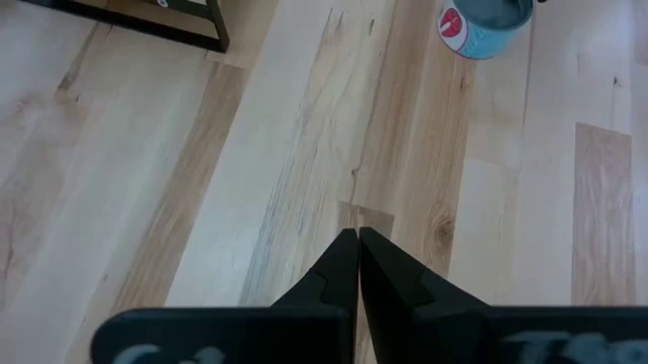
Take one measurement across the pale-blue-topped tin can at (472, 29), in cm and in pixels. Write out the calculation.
Real size ~ 6.1 cm
Opposite edges: (437, 29), (518, 29)
Apparent size = 518 - 437 = 81 px
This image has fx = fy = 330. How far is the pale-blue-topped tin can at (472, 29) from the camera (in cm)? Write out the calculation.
Distance from the camera = focal length * real size / apparent size = 330 * 6.1 / 81 = 24.9 cm
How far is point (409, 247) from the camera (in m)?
0.227
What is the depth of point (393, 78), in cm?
26.4
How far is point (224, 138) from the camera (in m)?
0.239
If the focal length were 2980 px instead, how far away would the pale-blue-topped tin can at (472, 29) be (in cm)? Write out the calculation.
Distance from the camera = focal length * real size / apparent size = 2980 * 6.1 / 81 = 224.4 cm
